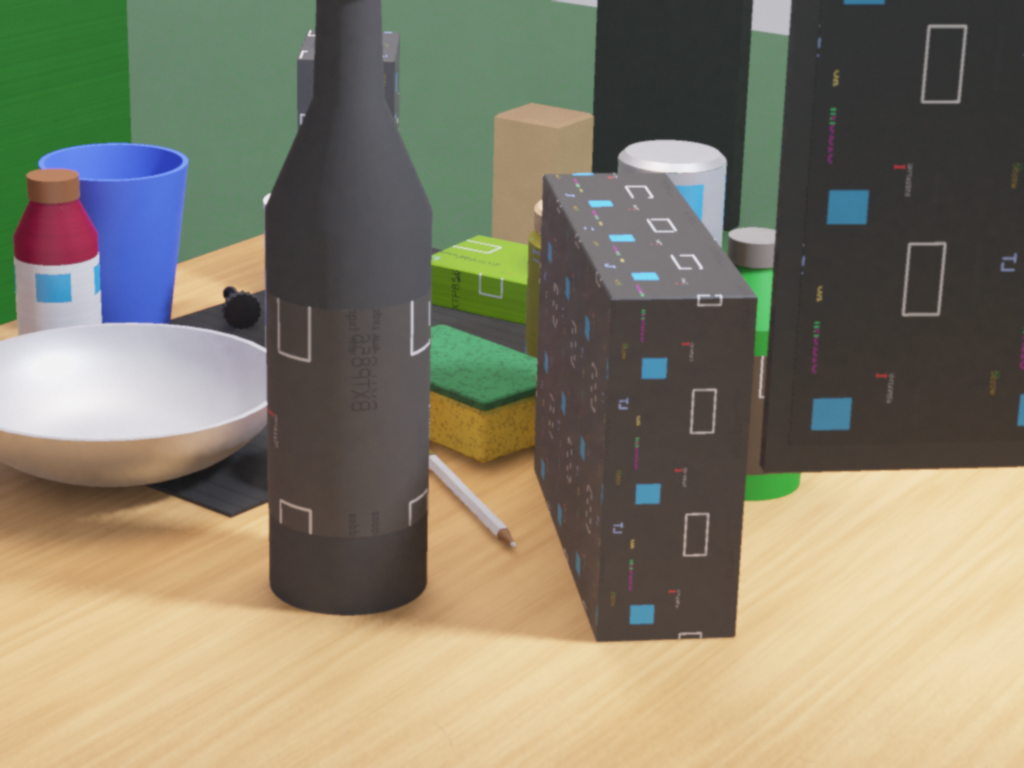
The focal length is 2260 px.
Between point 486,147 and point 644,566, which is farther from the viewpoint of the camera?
point 486,147

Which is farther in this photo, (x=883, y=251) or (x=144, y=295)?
(x=144, y=295)

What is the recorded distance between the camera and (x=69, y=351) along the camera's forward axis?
128.0 cm

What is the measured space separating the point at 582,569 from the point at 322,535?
0.125 metres

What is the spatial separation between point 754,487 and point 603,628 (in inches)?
7.49

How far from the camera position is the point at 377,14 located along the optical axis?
3.242 feet

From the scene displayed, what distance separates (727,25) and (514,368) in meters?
3.060

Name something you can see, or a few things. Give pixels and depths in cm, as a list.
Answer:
- bolt [240,308]: 142.1 cm
- pencil [470,500]: 116.8 cm

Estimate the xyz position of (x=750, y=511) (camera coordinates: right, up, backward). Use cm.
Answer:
(12.5, -6.7, -118.1)

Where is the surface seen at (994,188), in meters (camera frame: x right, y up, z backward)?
(0.180, 0.073, -0.843)

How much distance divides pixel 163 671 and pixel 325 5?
301 mm

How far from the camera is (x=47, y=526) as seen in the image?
3.741 feet

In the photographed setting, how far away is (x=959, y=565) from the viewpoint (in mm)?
1124

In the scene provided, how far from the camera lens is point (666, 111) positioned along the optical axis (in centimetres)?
435.0

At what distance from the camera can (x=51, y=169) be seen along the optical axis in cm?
132.5

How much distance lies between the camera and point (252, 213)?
4385 mm

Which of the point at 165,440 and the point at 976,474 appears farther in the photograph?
the point at 976,474

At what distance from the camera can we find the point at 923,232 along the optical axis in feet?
2.774
